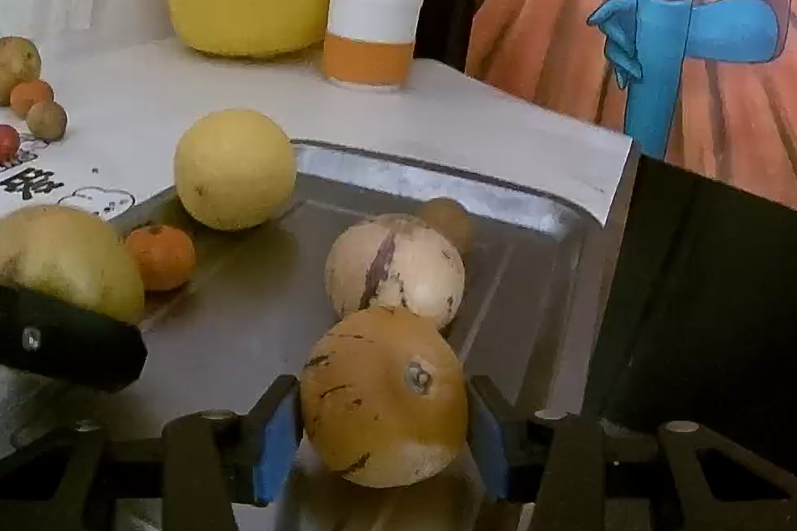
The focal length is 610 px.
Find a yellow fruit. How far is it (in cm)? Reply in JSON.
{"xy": [236, 163], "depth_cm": 25.0}
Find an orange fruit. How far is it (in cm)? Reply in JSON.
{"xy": [164, 254], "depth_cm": 22.2}
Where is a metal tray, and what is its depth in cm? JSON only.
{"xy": [254, 309], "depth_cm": 23.0}
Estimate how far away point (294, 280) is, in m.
0.250
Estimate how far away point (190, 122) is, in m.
0.397
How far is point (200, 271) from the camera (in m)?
0.246
